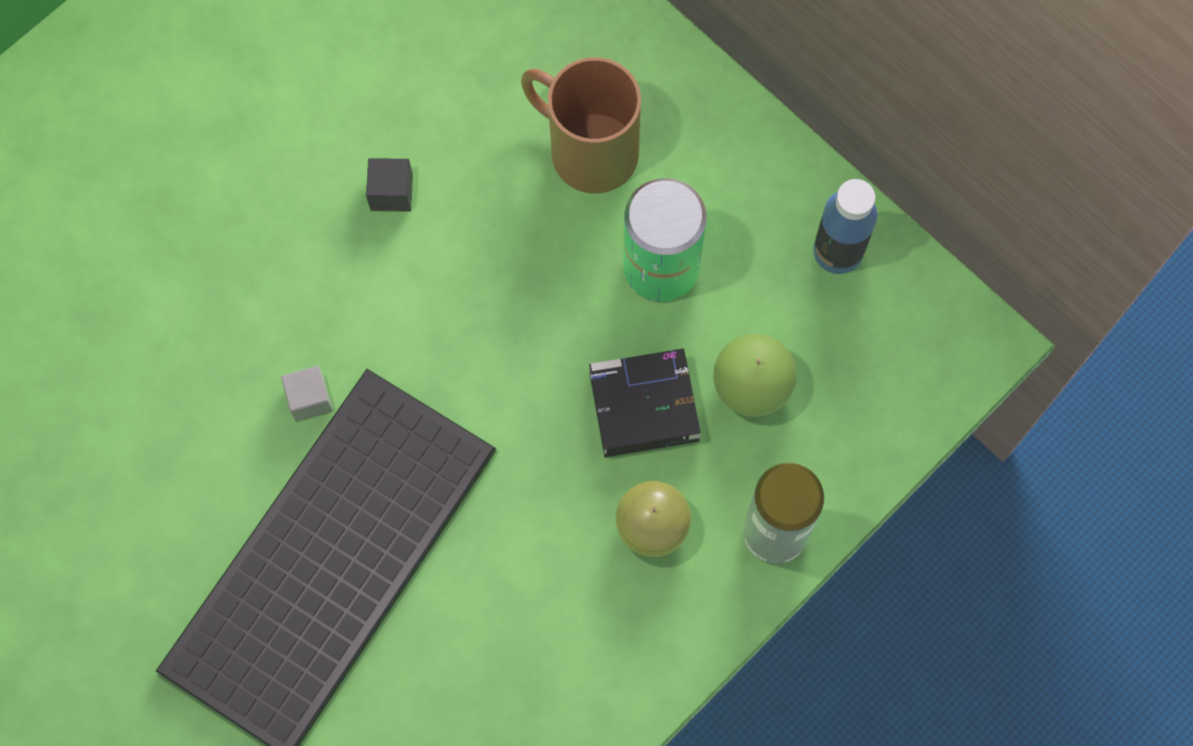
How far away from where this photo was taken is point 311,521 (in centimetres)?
153.9

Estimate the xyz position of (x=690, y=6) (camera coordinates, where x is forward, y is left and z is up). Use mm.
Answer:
(2184, -109, 426)

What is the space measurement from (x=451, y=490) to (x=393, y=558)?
7.2 centimetres

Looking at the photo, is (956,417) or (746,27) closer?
(956,417)

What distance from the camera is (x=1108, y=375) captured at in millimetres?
2526

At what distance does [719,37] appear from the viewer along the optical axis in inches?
86.02

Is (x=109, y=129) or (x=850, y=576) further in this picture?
(x=850, y=576)

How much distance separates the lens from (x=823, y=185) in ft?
5.39

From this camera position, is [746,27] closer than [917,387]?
No

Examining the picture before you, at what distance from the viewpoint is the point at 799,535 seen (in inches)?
56.79

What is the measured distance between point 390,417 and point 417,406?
0.078ft

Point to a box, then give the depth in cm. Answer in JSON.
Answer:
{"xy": [644, 403], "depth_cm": 155.6}

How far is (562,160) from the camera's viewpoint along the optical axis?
1.60 m

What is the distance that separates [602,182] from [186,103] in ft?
1.25

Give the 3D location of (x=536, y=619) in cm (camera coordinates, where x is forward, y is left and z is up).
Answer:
(153.1, 4.9, -20.1)

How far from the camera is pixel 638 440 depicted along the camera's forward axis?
154.6cm

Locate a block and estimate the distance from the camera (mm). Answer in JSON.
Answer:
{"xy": [390, 185], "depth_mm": 1606}

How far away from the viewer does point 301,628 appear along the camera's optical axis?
1513 mm

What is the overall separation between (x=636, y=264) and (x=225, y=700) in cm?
48.2
